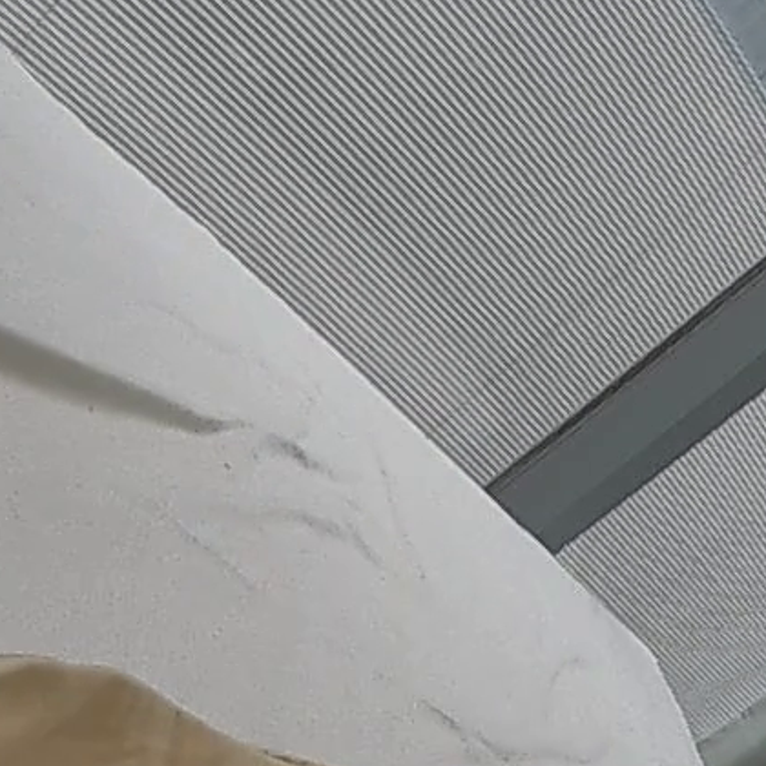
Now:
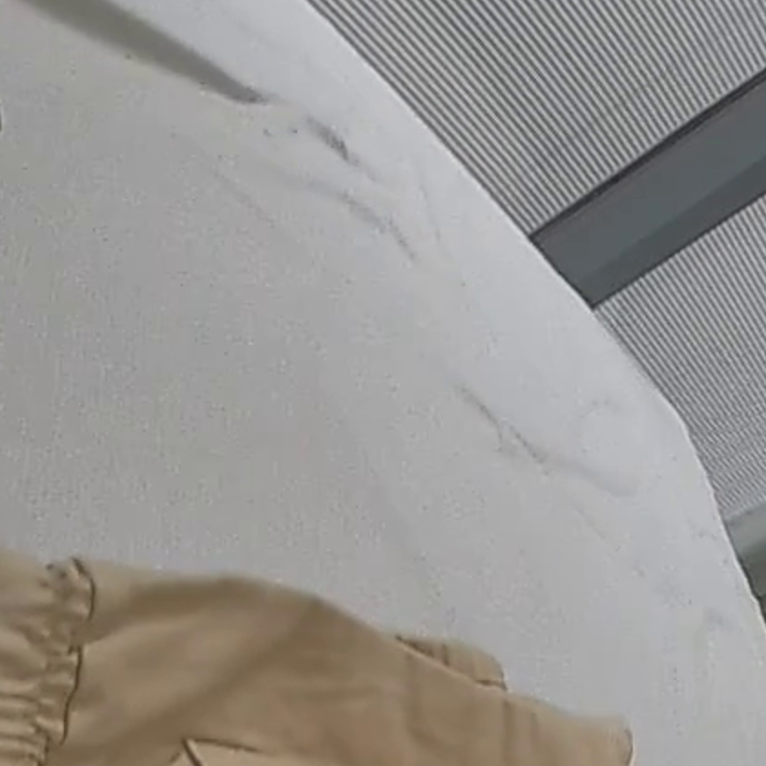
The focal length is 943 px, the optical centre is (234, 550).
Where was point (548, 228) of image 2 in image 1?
[506, 476]
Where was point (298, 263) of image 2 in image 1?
[261, 603]
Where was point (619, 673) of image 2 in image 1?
out of view
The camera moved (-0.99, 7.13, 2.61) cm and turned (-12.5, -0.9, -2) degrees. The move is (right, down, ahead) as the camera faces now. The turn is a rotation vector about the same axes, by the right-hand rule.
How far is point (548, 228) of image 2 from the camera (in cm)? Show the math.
In image 1: (506, 476)
Lens distortion: too large to triangulate
Depth by eye ≈ 143.8 cm
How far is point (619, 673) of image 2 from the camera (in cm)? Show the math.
In image 1: out of view, so can't triangulate
Depth by eye ≈ 58.3 cm
